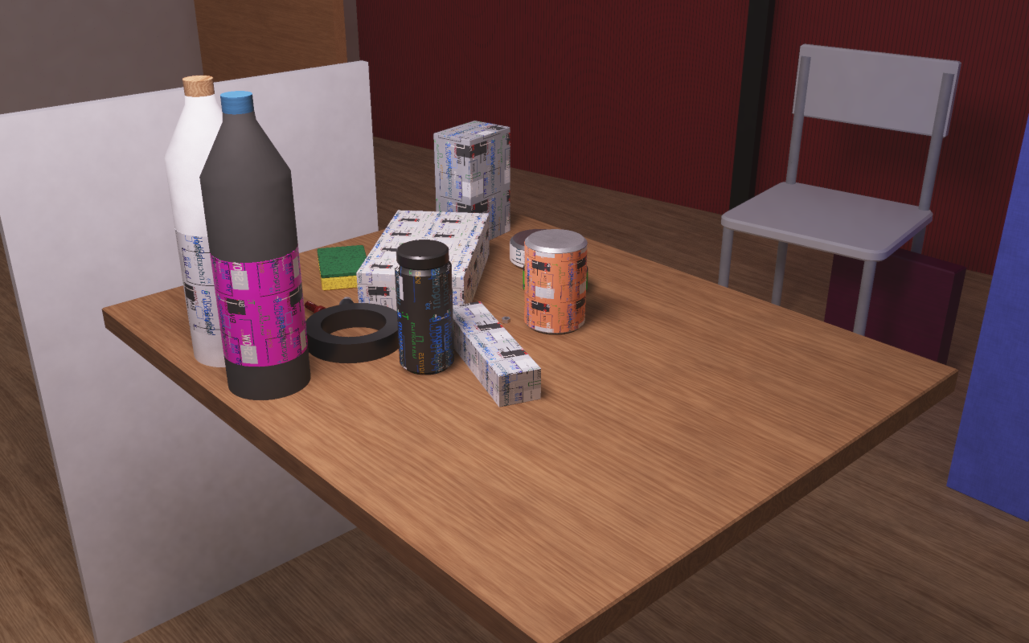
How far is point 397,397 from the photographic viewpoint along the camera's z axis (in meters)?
1.048

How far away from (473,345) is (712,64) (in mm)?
3053

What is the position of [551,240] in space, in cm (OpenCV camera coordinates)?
(4.4, -9.5, 116.3)

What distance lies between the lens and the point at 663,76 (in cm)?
398.9

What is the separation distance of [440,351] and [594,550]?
33.9 centimetres

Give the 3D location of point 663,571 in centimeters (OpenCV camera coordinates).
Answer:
(12.0, 20.0, 79.6)

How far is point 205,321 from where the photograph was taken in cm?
108.7

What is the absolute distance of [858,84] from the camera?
2.664 m

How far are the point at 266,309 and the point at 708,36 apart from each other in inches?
124.83

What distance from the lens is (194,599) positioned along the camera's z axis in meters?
1.912

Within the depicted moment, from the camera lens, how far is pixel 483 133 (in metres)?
1.410

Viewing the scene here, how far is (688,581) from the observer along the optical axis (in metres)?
1.989

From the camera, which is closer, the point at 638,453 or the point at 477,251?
the point at 638,453

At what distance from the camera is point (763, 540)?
2.109m

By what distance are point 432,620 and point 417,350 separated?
97.4 centimetres

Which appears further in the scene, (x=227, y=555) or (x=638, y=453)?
(x=227, y=555)

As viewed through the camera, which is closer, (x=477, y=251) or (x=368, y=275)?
(x=368, y=275)
